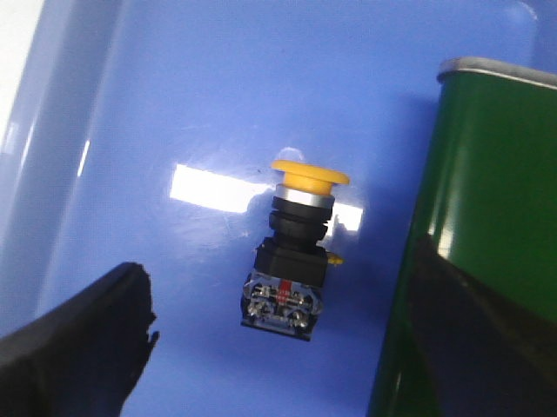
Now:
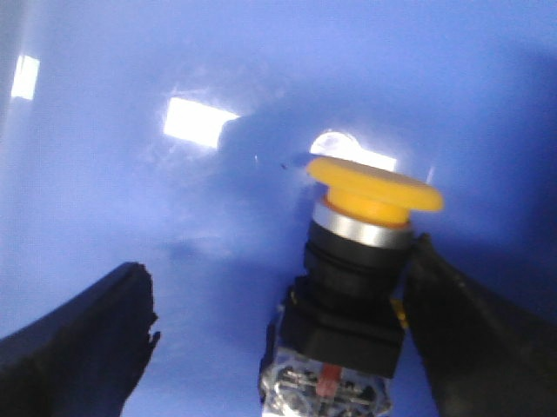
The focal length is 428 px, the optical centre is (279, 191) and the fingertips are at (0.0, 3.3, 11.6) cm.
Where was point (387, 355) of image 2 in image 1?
[319, 273]
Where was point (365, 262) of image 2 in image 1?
[304, 215]
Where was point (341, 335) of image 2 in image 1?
[290, 260]
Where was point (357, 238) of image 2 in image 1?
[300, 201]
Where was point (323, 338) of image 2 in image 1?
[278, 262]
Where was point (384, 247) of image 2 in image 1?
[316, 206]
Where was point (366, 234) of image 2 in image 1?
[305, 199]
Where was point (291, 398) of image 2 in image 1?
[260, 303]
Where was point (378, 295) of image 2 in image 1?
[313, 238]
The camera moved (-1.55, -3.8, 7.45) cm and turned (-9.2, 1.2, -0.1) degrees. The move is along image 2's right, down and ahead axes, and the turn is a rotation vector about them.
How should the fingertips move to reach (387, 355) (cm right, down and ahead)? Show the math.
Same point in image 1: (319, 273)
Lens distortion: small
Without the rotation = (319, 273) rotated by (9.2, -1.2, 0.1) degrees = (309, 203)
Parallax in y = 203 - 355 = -152 px
Pixels from centre = 203 - 191 = 12 px
Depth = (focal length * move down - pixels from centre * move ahead) / parallax = (428 * (-3.8) - 12 * 7.45) / (-152) = (-1626.4 - 89.4) / (-152) = -1715.8 / (-152) = 11.3 cm
Right of the camera = (x - centre x) * depth / focal length = (387 - 279) * 11.3 / 428 = 2.9 cm
Down from the camera = (y - centre y) * depth / focal length = (355 - 191) * 11.3 / 428 = 4.3 cm
From the fingertips = (right, down, depth) - fingertips = (2.9, 4.3, 11.3) - (0.0, 3.3, 11.6) = (2.9, 1.0, -0.3) cm
Between the fingers? maybe
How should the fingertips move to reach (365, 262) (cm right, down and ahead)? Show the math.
Same point in image 1: (304, 215)
Lens distortion: small
Without the rotation = (304, 215) rotated by (9.2, -1.2, 0.1) degrees = (295, 146)
Parallax in y = 146 - 262 = -116 px
Pixels from centre = 146 - 191 = -45 px
Depth = (focal length * move down - pixels from centre * move ahead) / parallax = (428 * (-3.8) - (-45) * 7.45) / (-116) = (-1626.4 - (-335.25)) / (-116) = -1291.15 / (-116) = 11.1 cm
Right of the camera = (x - centre x) * depth / focal length = (365 - 279) * 11.1 / 428 = 2.2 cm
Down from the camera = (y - centre y) * depth / focal length = (262 - 191) * 11.1 / 428 = 1.8 cm
From the fingertips = (right, down, depth) - fingertips = (2.2, 1.8, 11.1) - (0.0, 3.3, 11.6) = (2.2, -1.5, -0.5) cm
Between the fingers? maybe
